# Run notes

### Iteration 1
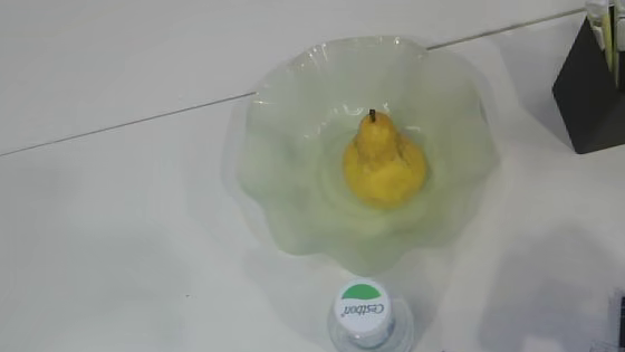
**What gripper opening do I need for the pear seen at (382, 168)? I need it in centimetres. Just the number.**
7.2


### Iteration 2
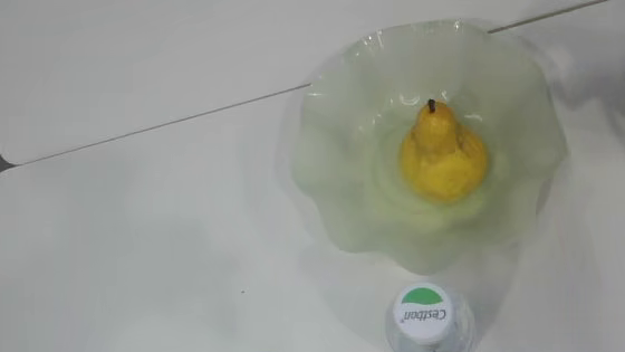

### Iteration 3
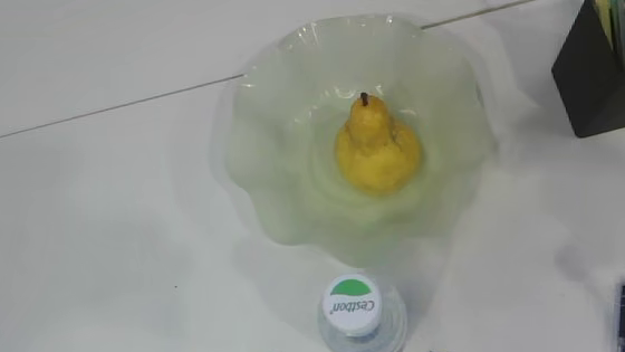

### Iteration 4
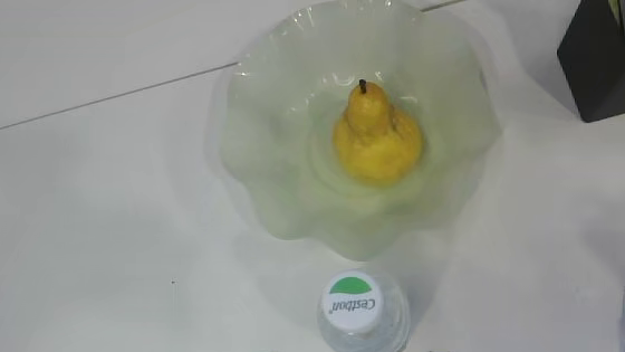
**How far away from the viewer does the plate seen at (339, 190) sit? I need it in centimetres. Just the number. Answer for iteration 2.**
47.7

